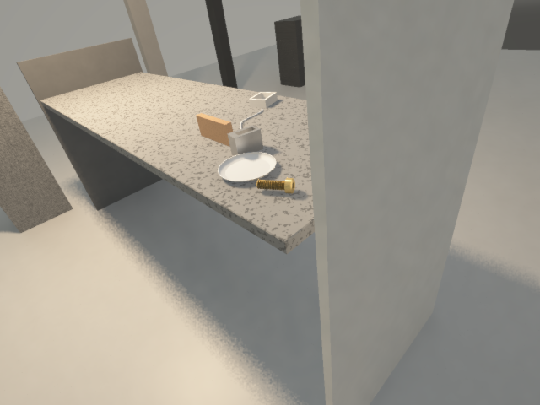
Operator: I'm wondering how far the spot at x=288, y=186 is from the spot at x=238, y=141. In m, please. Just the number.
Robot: 0.228
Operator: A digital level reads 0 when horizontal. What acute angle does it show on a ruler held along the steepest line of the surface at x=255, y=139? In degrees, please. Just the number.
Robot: 90
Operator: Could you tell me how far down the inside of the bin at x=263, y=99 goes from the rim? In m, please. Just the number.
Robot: 0.022
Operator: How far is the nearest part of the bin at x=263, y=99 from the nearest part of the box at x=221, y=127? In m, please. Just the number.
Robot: 0.234
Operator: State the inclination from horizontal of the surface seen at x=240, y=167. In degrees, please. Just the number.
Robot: 0
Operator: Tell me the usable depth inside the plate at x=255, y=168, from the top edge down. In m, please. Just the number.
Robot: 0.011
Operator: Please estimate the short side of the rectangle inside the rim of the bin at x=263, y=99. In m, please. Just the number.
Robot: 0.054
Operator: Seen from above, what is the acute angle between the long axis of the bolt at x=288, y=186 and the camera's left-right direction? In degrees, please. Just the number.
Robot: 17
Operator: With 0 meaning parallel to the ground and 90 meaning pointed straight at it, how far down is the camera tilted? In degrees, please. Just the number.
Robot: 34
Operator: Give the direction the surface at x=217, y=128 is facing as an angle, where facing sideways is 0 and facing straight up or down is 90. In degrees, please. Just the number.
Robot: 0
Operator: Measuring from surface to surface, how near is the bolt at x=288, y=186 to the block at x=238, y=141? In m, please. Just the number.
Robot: 0.161
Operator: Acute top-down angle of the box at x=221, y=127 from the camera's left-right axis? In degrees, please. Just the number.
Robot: 47
